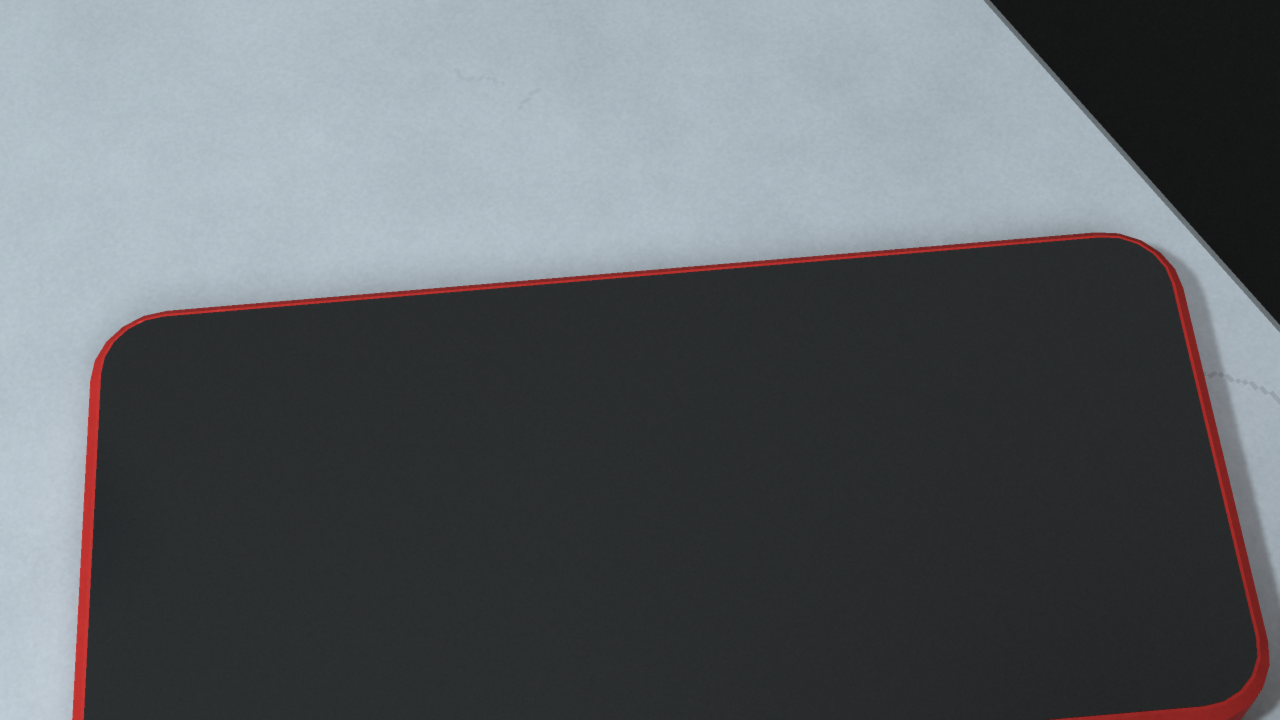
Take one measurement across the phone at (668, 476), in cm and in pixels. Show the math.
Actual span ≈ 16.0 cm
Edge pixels: (85, 476), (1228, 476)
Span in the image = 1228 - 85 = 1143 px
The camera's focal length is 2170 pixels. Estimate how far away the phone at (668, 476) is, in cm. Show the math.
Distance from the camera = focal length * actual span / span in the image = 2170 * 16.0 / 1143 = 30.4 cm
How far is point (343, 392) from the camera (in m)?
0.312
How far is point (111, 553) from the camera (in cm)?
30.0
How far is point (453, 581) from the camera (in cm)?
29.7
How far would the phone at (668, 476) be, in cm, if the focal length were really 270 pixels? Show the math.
Distance from the camera = focal length * actual span / span in the image = 270 * 16.0 / 1143 = 3.8 cm
